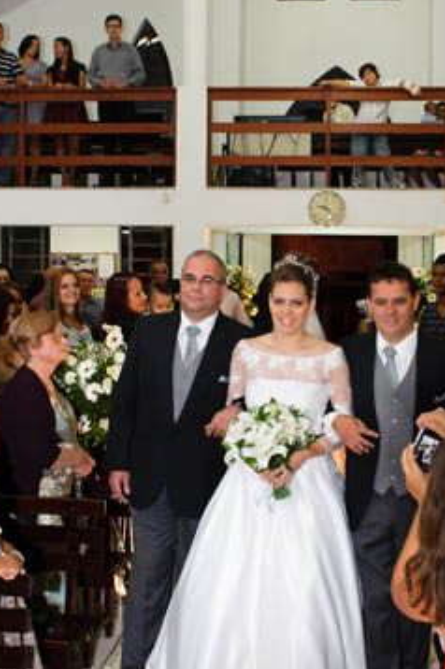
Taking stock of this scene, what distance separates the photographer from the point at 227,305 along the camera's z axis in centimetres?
598

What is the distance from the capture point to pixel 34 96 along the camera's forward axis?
1135 cm

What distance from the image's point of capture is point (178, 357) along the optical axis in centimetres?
419

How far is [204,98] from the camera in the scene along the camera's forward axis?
1128 cm

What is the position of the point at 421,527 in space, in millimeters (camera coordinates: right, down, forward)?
(440, 427, 2045)

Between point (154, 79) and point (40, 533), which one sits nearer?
point (40, 533)

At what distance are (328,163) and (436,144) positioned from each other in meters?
1.80

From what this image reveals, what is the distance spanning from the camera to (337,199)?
10.9m

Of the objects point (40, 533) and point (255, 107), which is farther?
point (255, 107)

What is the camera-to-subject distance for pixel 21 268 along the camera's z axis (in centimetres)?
1559

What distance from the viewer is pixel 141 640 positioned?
13.7 feet

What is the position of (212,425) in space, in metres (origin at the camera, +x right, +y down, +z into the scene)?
(-0.04, 0.38, 3.99)

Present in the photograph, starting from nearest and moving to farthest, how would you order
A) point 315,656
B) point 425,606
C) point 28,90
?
1. point 425,606
2. point 315,656
3. point 28,90

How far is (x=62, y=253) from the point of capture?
15.3m

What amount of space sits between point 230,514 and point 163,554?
1.73ft

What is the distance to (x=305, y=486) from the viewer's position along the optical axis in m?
3.81

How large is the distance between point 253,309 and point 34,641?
8.71m

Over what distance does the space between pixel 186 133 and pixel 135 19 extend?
15.2 ft

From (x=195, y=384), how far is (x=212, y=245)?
309 inches

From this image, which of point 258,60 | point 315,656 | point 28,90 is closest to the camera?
point 315,656

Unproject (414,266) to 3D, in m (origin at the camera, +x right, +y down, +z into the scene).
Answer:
(3.17, -1.13, 15.29)

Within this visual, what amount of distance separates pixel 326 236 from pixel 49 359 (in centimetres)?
1248
